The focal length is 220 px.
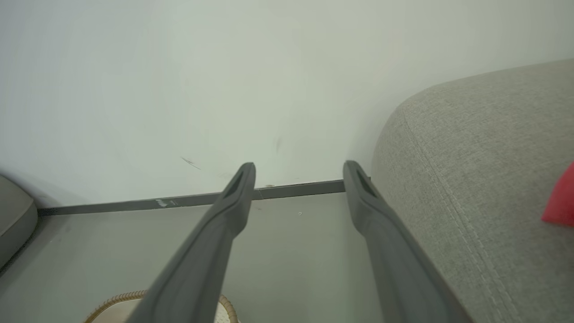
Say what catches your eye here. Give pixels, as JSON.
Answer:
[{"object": "white wall", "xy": [224, 89]}, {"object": "dark baseboard", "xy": [179, 200]}]

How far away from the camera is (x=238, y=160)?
45.9 centimetres
